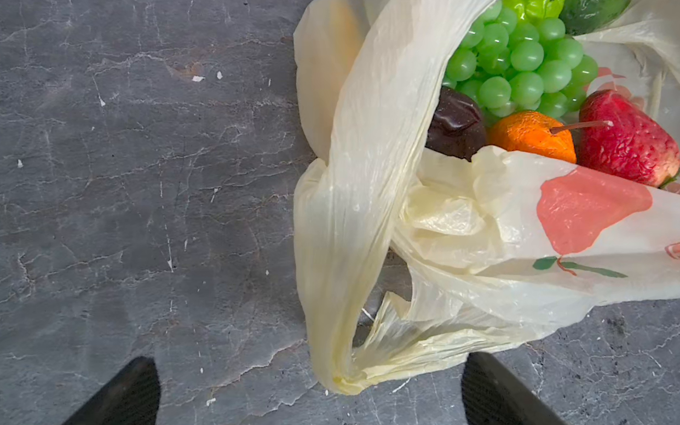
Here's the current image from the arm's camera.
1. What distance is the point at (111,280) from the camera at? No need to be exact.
Approximately 19 cm
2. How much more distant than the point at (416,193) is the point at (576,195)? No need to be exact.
Approximately 3 cm
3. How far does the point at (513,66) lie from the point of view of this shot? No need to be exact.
Approximately 24 cm
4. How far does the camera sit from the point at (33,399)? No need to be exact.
Approximately 17 cm
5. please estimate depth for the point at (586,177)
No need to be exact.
Approximately 19 cm
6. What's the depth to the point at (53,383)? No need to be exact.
Approximately 17 cm
